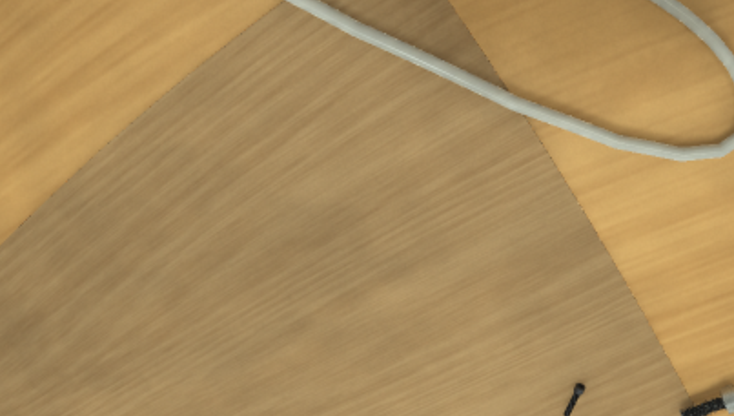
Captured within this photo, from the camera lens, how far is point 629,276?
0.251 m

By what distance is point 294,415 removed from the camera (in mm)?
306

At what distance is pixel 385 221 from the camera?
0.250 meters

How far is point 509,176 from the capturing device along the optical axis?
0.771ft

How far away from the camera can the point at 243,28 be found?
0.723 ft

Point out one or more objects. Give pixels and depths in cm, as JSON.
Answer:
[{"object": "bolt", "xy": [574, 398], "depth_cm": 27.8}]
